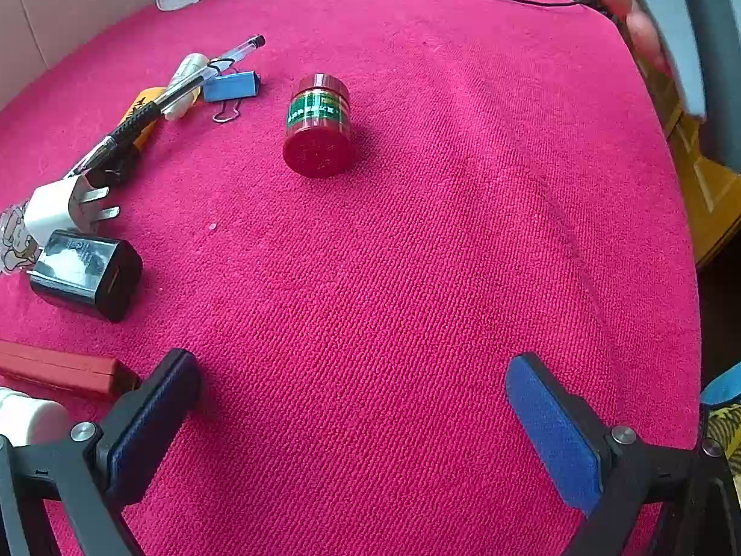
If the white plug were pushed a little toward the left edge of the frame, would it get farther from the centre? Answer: Yes
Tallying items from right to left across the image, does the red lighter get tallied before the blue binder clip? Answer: No
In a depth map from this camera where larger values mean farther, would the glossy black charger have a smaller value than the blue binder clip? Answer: Yes
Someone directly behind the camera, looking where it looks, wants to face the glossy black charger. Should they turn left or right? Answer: Left
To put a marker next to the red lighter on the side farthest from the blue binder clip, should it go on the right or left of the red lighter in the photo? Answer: Left
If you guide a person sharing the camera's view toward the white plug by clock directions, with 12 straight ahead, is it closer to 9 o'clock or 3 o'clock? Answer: 9 o'clock
